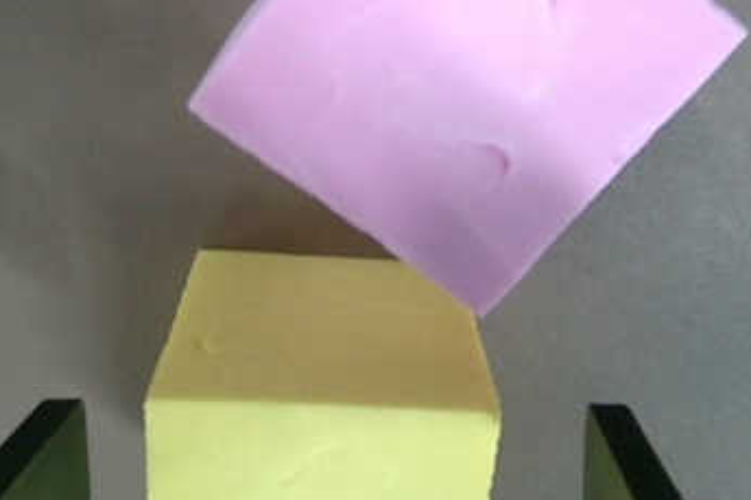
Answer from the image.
in my own camera frame should I move up or down so I'm pointing straight at the pink block
Tell me briefly.
Pointing the TCP at the pink block means moving it in the image up.

Operator check: the pink block left or right of TCP? Tell me briefly.
Compared with the jaws, the pink block is off to the right.

